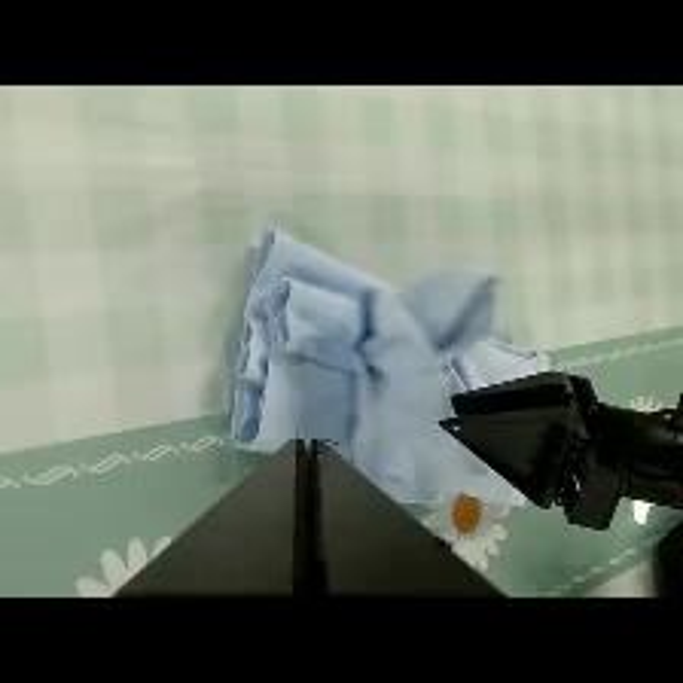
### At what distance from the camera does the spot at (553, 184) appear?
73.6 cm

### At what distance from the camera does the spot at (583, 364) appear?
76.3 cm

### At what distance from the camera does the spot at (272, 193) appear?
53.3 cm

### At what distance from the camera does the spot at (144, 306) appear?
47.3 cm

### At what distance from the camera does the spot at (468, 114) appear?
66.1 cm

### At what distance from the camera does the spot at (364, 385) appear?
56.6 cm

